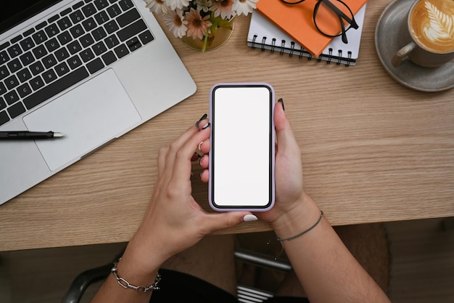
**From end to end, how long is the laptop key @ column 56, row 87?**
Looks like 9.1 centimeters.

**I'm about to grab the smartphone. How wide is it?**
About 7.5 centimeters, judging by the image.

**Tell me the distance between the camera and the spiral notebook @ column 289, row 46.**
It's about 80.5 centimeters away.

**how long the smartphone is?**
I'd say 15.2 centimeters.

